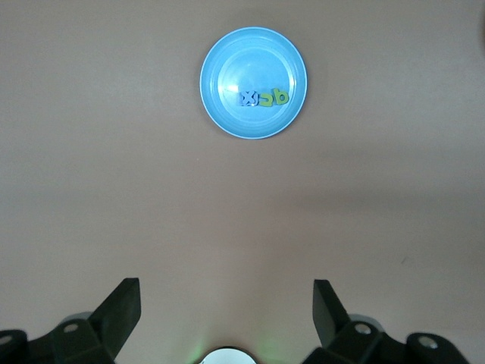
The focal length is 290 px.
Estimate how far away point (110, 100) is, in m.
0.586
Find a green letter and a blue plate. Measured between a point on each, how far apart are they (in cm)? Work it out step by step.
Green letter: pixel (278, 94), depth ≈ 56.2 cm
Blue plate: pixel (253, 73), depth ≈ 55.9 cm
Offset across the image ≈ 6.1 cm
Depth offset = 56.2 - 55.9 = 0.3 cm
Total distance = sqrt(offset across the image^2 + depth offset^2) = sqrt(6.1^2 + 0.3^2) = 6.1 cm
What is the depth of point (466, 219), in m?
0.614
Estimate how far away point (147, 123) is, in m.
0.593
